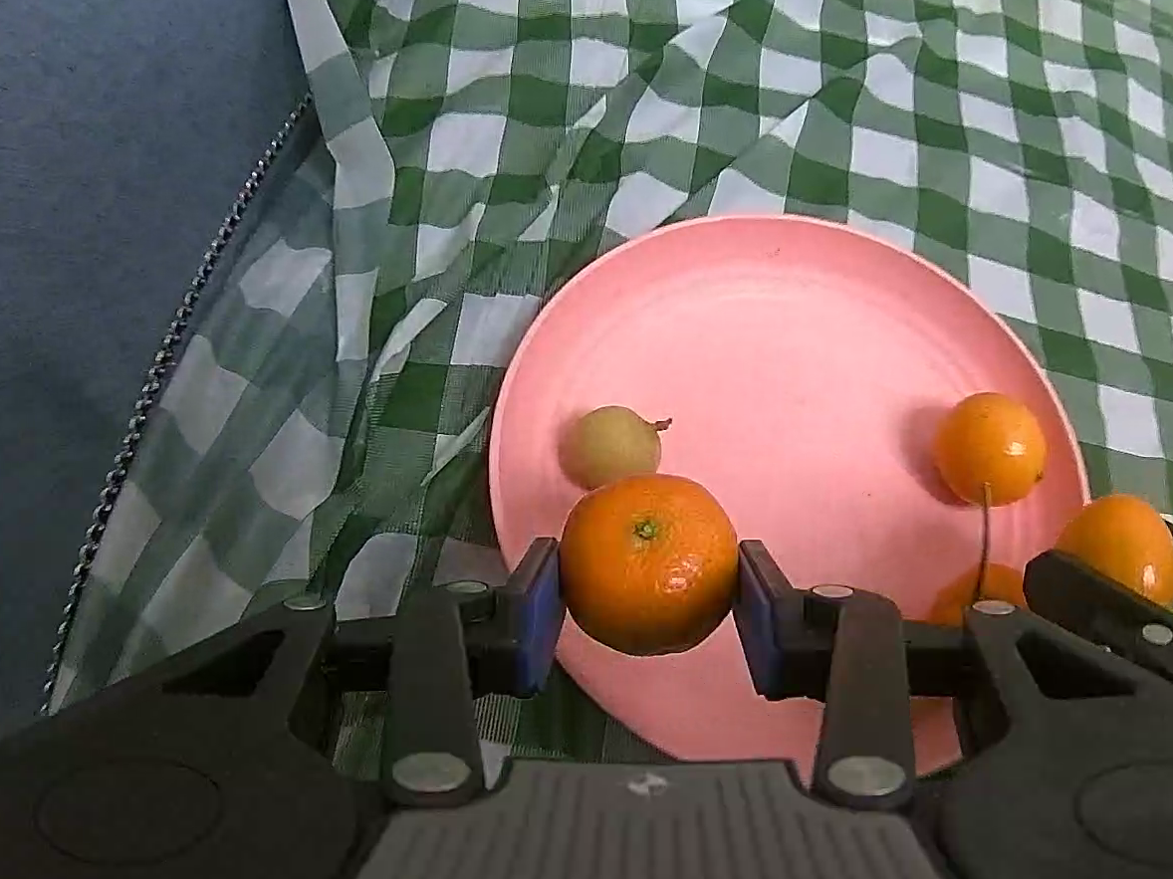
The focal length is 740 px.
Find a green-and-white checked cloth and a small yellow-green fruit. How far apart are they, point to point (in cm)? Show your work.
Green-and-white checked cloth: pixel (872, 12), depth ≈ 39.1 cm
Small yellow-green fruit: pixel (615, 447), depth ≈ 21.5 cm
Offset in the image plane ≈ 27.7 cm
Depth offset = 39.1 - 21.5 = 17.6 cm
Total distance = sqrt(offset in the image plane^2 + depth offset^2) = sqrt(27.7^2 + 17.6^2) = 32.8 cm
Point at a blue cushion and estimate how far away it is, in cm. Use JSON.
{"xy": [26, 261], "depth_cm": 13.5}
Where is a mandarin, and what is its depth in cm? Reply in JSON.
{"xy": [650, 559], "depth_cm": 13.3}
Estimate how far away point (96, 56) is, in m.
0.152
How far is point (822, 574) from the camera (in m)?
0.223
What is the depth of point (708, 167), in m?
0.312
